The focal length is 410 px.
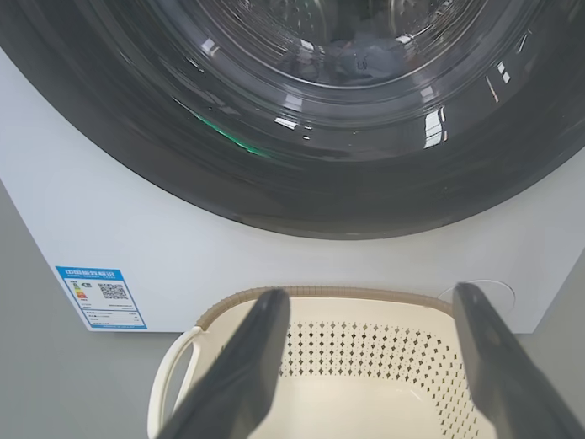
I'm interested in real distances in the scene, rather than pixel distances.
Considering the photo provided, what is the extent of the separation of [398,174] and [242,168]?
12.3 cm

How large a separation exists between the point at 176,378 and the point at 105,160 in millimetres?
199

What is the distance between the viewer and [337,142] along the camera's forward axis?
340mm

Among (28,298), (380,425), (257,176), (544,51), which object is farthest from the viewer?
(28,298)

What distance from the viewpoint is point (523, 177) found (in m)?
0.30

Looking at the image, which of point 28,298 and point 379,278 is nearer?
point 379,278

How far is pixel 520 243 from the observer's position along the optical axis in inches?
15.86

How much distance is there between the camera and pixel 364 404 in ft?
1.53

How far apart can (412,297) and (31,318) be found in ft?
1.56

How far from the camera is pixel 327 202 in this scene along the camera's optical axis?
0.34m

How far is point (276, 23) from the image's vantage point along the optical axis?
334mm

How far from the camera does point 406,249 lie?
0.42 metres

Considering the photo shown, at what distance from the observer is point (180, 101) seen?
32.3cm

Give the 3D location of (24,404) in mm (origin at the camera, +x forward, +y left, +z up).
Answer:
(495, 284, -200)

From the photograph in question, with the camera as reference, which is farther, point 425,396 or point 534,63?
point 425,396

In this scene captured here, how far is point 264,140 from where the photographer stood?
1.107 ft

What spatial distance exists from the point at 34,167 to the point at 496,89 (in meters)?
0.39

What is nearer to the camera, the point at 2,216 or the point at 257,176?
the point at 257,176

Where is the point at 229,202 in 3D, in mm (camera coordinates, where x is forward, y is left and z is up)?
(353, 49, 13)

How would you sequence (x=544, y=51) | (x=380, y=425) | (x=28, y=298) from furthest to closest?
1. (x=28, y=298)
2. (x=380, y=425)
3. (x=544, y=51)

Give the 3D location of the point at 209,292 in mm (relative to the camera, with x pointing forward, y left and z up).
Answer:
(481, 88, -81)

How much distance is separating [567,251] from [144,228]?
440mm

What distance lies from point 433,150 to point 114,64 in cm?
23.6
